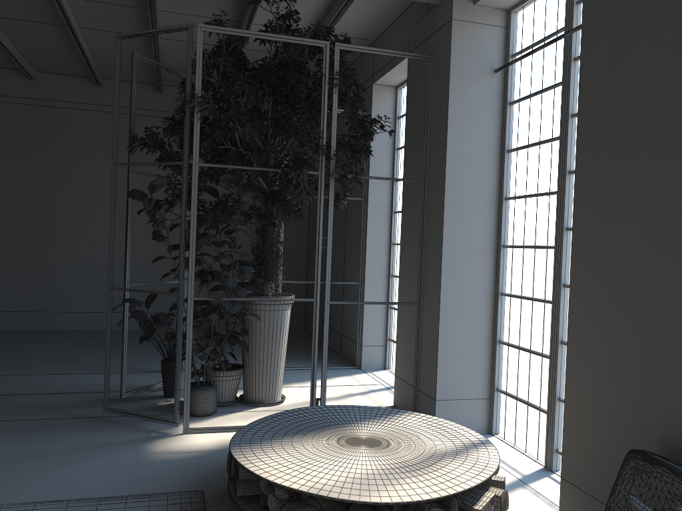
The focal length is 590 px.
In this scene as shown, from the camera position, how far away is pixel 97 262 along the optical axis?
1016 cm

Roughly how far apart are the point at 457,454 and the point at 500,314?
1.89 m

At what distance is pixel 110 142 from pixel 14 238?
7.36 ft

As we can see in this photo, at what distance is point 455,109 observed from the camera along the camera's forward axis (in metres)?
5.11

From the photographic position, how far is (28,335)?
9.45 metres

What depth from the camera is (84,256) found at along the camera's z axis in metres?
10.1

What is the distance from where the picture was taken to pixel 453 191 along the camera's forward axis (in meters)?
5.12

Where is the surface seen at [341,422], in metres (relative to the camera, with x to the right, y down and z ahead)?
(0.01, 1.18, 4.19)

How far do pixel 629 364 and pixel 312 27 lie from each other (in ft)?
19.1

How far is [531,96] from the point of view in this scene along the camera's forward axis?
486 cm

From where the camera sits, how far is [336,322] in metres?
9.04

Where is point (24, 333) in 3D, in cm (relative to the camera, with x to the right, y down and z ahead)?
(-516, 126, 962)

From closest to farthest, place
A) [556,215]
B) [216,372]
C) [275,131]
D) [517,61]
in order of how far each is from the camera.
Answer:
[556,215] → [517,61] → [216,372] → [275,131]

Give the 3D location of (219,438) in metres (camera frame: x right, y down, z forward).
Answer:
(-1.00, 1.50, 4.84)

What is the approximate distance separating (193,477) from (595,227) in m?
3.03

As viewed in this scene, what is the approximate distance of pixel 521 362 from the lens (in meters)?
4.90

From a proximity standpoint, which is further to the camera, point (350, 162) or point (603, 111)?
point (350, 162)

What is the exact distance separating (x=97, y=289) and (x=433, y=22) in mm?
7436

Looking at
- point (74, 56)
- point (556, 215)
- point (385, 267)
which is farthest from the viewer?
point (74, 56)

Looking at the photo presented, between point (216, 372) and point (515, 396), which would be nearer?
point (515, 396)

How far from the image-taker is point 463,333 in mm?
5185

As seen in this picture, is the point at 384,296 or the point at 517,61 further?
the point at 384,296

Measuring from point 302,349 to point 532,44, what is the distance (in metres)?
5.74
